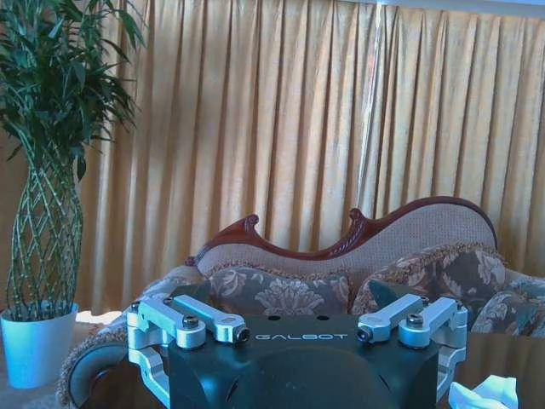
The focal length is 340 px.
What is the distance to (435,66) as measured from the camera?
7.696 feet

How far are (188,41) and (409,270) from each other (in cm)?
200.5

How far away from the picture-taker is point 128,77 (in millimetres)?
2271

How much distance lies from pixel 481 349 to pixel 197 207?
201.5 cm

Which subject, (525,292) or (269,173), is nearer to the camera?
(525,292)

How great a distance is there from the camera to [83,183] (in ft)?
7.502

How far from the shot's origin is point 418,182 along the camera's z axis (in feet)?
7.886

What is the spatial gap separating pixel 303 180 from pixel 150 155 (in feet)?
3.527

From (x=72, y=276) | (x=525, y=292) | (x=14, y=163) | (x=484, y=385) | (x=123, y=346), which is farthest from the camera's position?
(x=14, y=163)

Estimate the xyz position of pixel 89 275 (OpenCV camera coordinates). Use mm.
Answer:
(-1288, 467, 2337)

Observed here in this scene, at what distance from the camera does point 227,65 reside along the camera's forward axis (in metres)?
2.292

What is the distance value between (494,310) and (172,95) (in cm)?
220.7

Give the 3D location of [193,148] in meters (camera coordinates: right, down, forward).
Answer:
(-0.554, -0.418, 2.327)

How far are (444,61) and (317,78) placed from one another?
35.96 inches

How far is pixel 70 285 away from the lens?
174.3cm

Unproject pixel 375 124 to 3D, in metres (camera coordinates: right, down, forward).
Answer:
(0.706, -0.586, 2.331)

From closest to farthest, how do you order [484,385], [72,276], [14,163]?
[484,385] < [72,276] < [14,163]

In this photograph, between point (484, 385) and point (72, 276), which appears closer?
point (484, 385)

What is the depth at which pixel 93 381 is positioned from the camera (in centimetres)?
92.1

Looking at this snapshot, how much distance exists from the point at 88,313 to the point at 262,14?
2.412 m

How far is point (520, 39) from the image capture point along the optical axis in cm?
233.8

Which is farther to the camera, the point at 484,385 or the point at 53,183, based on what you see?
the point at 53,183

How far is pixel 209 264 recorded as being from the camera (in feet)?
5.719
